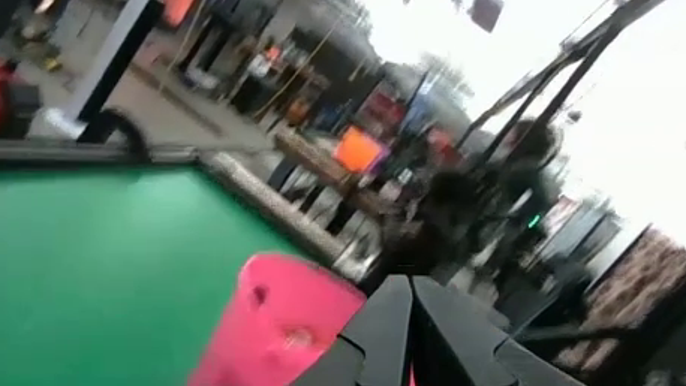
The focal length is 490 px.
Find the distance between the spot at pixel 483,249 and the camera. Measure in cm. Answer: 59.9
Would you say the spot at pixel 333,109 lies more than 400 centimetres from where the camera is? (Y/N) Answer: Y
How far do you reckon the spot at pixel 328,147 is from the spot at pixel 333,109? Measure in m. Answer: 2.828
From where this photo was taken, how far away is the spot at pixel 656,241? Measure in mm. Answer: 3505
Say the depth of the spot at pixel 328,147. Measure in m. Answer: 2.187
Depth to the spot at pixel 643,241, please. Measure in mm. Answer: 3583
